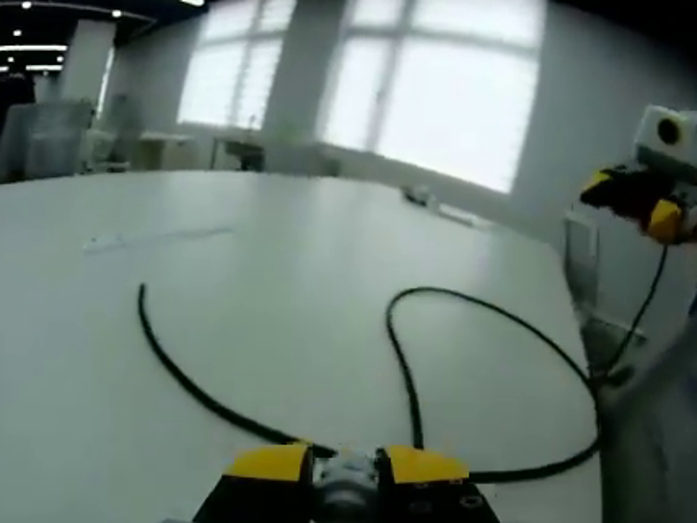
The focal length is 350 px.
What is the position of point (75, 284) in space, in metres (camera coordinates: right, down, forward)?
(-0.271, 0.016, 0.264)

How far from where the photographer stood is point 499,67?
1988mm

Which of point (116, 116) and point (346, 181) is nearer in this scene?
point (346, 181)

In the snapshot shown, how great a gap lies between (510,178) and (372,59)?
55.34 inches

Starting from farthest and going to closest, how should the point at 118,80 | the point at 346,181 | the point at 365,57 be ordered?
1. the point at 118,80
2. the point at 365,57
3. the point at 346,181

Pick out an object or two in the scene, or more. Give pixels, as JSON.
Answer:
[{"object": "cable gland", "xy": [346, 491]}]

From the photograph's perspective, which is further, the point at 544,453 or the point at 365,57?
the point at 365,57

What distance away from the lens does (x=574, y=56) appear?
5.519 feet

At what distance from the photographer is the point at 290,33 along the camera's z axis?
264.7 centimetres

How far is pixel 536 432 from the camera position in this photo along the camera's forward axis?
0.231 m

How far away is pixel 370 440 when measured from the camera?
0.643 ft

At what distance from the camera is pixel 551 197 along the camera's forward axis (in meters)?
2.010

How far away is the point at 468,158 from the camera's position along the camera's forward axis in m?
2.252

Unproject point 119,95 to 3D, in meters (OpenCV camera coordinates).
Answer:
(-3.444, -2.636, 3.966)

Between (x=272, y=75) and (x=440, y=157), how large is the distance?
172.8cm

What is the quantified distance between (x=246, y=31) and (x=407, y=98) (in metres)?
1.916

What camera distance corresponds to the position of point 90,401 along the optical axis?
0.153m

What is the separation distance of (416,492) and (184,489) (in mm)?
123
